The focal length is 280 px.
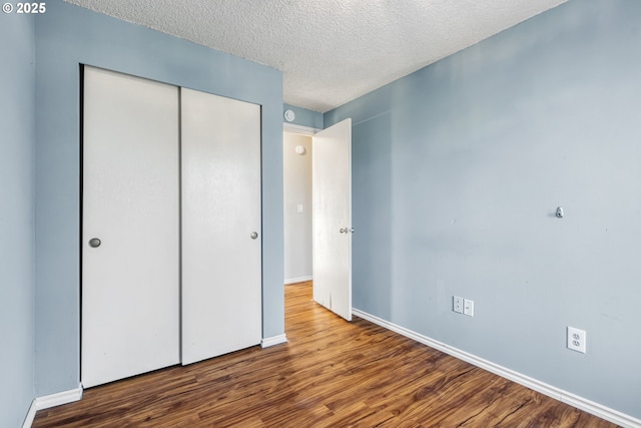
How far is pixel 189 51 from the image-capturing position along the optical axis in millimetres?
2021

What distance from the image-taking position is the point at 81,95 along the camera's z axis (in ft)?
5.51

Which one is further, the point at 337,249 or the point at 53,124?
the point at 337,249

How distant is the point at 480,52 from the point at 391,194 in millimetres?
1269

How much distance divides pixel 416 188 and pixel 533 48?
46.3 inches

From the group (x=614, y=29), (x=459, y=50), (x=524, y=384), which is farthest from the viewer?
(x=459, y=50)

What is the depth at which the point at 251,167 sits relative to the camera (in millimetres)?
2271

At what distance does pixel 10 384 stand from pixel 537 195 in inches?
112

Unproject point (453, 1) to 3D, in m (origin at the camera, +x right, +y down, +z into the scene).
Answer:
(0.76, -1.22, 1.61)

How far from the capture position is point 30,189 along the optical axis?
4.91ft

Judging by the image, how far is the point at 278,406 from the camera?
5.21 ft

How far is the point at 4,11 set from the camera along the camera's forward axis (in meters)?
1.16

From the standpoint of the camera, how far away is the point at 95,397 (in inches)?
64.7

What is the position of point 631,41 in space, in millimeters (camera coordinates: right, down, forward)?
(1558, -863, 1410)

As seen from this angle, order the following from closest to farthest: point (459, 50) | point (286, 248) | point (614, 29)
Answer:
1. point (614, 29)
2. point (459, 50)
3. point (286, 248)

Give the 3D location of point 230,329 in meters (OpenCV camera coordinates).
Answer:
(-0.69, 0.89, 2.17)

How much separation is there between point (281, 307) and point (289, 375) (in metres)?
0.61

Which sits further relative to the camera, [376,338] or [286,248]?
[286,248]

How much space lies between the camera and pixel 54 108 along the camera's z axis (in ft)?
5.22

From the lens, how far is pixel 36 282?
1.54 metres

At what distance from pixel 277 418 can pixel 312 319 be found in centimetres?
140

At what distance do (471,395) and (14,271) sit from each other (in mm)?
2461

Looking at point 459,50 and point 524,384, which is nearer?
point 524,384
